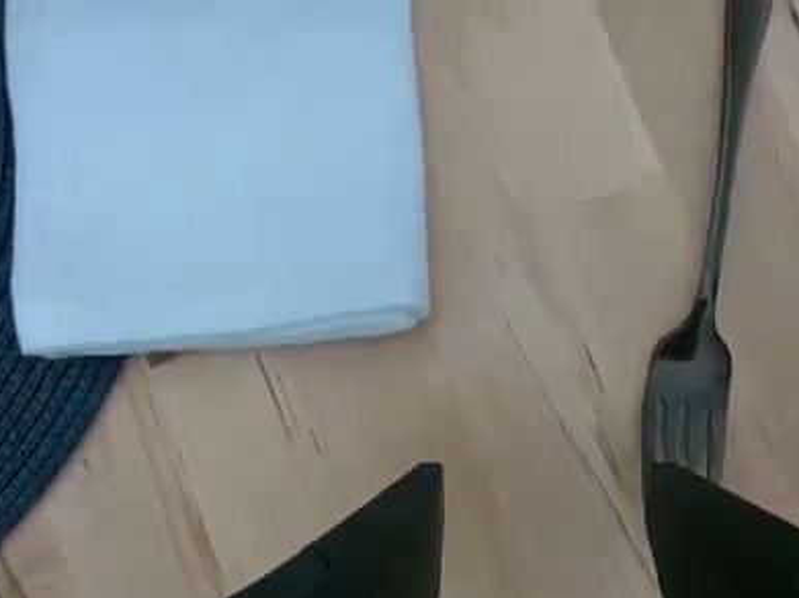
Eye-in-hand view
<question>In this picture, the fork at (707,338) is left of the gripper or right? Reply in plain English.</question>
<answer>The answer is right.</answer>
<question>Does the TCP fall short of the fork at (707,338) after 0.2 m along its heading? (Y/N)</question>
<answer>N.</answer>
